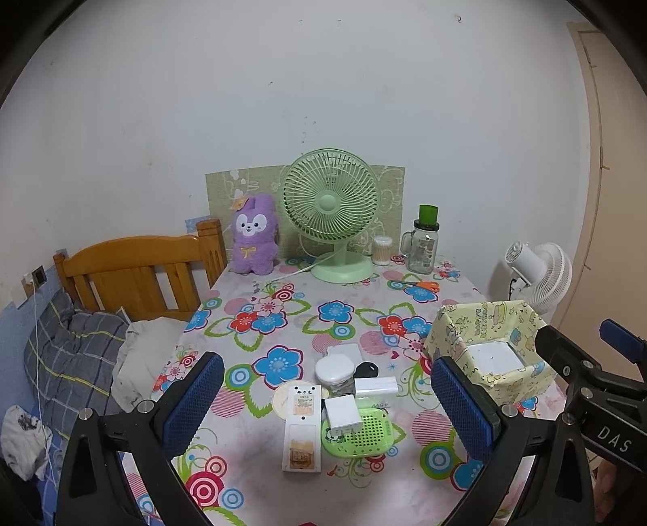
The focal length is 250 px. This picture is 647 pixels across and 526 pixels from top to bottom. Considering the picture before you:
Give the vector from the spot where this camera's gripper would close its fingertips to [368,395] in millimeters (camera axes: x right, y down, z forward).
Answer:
(53, 108, 161)

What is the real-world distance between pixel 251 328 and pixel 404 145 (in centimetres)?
64.6

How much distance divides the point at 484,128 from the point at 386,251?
0.57 meters

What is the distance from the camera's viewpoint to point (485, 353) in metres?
0.37

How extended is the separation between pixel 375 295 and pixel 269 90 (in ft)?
2.07

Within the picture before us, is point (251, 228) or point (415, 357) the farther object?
point (251, 228)

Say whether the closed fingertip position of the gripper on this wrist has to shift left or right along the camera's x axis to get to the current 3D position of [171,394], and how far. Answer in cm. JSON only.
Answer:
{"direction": "left", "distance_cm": 5.6}

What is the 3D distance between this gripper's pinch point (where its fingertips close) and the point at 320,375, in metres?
0.20

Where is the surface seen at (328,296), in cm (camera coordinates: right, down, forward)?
(0.4, 3.2, 56.9)

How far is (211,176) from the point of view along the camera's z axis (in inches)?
25.07

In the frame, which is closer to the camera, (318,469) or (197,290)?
(318,469)

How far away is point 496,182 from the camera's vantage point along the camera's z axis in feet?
2.23

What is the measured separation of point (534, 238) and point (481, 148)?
1.598 ft

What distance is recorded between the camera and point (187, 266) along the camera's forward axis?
73.2 centimetres

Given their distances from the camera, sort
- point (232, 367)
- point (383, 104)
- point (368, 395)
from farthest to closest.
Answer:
point (383, 104) > point (232, 367) > point (368, 395)

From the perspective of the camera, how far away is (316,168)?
0.47m

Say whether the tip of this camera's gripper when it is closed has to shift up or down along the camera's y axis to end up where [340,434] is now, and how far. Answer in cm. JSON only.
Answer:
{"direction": "down", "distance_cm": 15.0}

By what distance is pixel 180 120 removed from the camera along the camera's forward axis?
534 mm

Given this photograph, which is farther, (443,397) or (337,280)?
(337,280)

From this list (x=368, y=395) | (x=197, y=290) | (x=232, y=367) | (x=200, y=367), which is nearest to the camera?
(x=200, y=367)

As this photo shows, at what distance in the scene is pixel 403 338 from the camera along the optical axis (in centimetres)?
43.7

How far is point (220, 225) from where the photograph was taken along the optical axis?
2.319 ft

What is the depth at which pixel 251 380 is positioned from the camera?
0.36m

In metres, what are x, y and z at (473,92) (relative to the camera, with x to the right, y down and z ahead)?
(0.482, -0.624, 0.525)

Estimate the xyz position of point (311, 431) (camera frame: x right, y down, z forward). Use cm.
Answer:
(-1.8, 17.6, 25.7)

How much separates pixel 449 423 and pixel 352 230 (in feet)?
1.38

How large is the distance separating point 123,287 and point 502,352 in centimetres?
118.1
